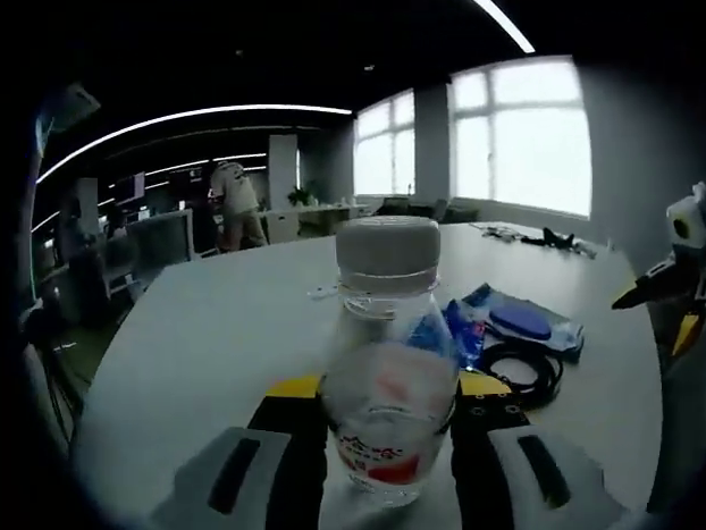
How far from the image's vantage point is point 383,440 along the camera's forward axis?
71 millimetres

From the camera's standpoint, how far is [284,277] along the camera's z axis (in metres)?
0.57

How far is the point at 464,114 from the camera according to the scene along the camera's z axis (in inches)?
90.54

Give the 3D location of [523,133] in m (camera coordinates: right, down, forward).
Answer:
(1.706, -1.405, 1.741)

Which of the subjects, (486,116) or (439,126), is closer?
(486,116)

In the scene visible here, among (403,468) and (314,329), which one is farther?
(314,329)

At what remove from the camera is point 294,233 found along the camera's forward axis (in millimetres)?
3153

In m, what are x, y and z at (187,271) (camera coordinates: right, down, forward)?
(-0.553, 0.016, 0.663)

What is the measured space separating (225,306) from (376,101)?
4326 mm

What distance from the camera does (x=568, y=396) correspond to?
14.9 centimetres

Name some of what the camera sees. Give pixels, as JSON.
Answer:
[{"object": "cable coil", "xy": [519, 369]}, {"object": "clear plastic bottle", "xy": [387, 358]}]

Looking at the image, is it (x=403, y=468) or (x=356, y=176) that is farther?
(x=356, y=176)

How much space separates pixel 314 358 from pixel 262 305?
0.19 m

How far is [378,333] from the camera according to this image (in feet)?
0.23

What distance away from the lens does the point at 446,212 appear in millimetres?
2166

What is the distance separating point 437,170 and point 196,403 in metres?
3.19

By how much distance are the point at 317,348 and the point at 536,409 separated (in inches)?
10.58

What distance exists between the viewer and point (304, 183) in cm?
635.3
